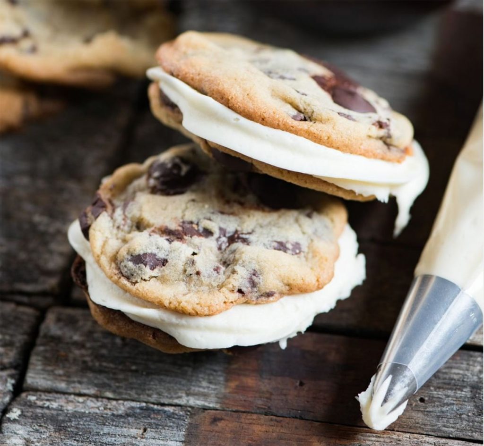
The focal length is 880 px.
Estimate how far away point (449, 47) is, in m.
0.310
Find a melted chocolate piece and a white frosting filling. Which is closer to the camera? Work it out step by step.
Melted chocolate piece: at (342, 88), depth ≈ 23.4 cm
White frosting filling: at (235, 317), depth ≈ 20.6 cm
Depths: 20.6 < 23.4
Closer: white frosting filling
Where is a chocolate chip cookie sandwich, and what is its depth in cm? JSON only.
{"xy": [211, 255], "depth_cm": 21.2}
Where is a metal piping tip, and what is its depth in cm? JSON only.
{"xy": [419, 346], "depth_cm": 21.2}
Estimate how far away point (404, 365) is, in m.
0.210
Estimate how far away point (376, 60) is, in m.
0.322
